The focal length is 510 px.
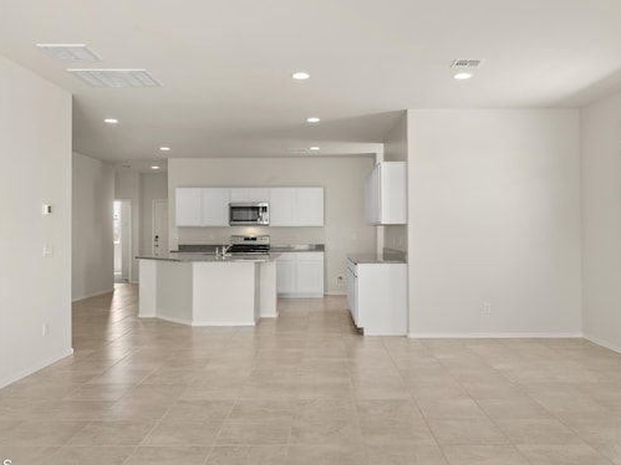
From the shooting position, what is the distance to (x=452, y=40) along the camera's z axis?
3.83 m

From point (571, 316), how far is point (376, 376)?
9.79ft

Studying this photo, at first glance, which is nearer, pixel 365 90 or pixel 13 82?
pixel 13 82

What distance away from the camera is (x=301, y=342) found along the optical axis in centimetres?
582

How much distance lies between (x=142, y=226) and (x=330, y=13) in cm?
990

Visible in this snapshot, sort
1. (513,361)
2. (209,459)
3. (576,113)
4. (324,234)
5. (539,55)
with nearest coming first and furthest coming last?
1. (209,459)
2. (539,55)
3. (513,361)
4. (576,113)
5. (324,234)

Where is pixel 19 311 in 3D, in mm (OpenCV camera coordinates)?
(-2501, 678, 4433)

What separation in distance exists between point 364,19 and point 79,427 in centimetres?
328

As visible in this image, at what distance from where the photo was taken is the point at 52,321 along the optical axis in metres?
4.98

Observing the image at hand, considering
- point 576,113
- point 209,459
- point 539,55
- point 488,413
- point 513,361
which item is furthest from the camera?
point 576,113

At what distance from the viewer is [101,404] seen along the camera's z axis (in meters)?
3.74

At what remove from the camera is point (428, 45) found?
3.93 metres

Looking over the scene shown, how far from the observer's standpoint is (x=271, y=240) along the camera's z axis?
1010cm

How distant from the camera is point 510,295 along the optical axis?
5987 millimetres

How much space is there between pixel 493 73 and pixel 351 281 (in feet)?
11.0

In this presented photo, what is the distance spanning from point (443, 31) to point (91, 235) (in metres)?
8.17

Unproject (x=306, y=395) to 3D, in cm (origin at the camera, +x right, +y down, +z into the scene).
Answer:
(-3, 125, 390)

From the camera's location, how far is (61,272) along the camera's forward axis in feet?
16.8

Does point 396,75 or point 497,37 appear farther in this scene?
point 396,75

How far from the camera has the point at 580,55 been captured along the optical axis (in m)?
4.10

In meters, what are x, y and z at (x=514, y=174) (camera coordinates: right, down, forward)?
(2.43, -0.69, 5.99)

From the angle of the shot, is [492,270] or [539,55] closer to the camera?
[539,55]

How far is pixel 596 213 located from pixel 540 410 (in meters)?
3.01
